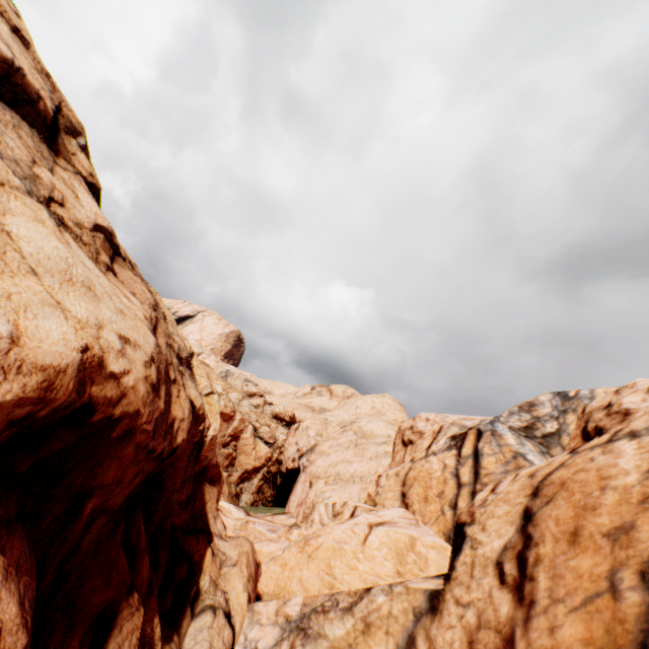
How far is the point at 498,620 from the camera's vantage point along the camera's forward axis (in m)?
6.77

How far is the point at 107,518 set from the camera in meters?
6.48

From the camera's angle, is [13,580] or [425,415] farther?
[425,415]

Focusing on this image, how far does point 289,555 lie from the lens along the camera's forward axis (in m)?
16.2

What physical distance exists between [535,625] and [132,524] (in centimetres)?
848

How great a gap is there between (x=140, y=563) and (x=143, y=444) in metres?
3.26

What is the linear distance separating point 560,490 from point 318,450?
2338cm

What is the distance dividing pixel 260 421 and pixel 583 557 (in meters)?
32.8

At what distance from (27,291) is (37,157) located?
13.4ft

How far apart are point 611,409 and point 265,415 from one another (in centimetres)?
3189

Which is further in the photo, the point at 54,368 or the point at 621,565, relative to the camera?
the point at 621,565

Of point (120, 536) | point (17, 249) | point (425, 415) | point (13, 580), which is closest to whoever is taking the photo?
point (13, 580)

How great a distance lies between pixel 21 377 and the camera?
3658 mm

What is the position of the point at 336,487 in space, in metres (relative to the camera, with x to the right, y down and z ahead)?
(0.85, 11.80, 23.53)

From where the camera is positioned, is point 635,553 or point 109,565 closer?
point 635,553

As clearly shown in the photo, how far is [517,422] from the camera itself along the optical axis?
57.6 feet

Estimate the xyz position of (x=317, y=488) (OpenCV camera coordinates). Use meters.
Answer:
(-0.48, 11.99, 23.75)

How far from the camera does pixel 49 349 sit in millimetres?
4098

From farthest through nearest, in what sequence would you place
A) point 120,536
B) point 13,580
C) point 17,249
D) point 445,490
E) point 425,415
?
point 425,415 → point 445,490 → point 120,536 → point 17,249 → point 13,580

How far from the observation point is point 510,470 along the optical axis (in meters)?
14.7

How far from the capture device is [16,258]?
4441mm

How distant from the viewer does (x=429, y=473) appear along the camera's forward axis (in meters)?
18.9

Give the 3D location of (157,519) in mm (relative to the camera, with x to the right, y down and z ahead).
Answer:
(-5261, 6157, 10234)
